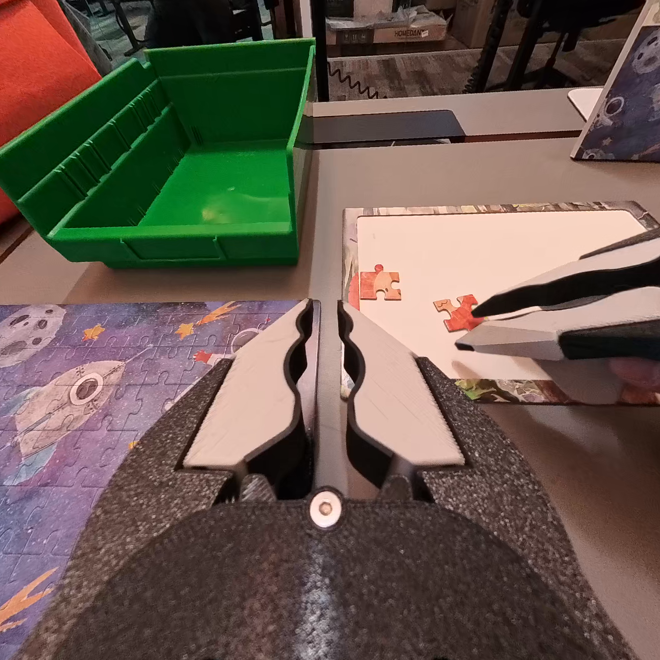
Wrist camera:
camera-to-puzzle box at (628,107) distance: 29.6 centimetres.
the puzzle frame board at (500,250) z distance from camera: 25.7 centimetres.
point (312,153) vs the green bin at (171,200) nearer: The green bin at (171,200).
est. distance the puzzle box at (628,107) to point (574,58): 341.8 centimetres.
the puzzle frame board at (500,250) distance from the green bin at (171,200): 36.5 centimetres.
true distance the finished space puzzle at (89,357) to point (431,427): 25.1 centimetres.
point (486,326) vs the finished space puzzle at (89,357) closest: Point (486,326).
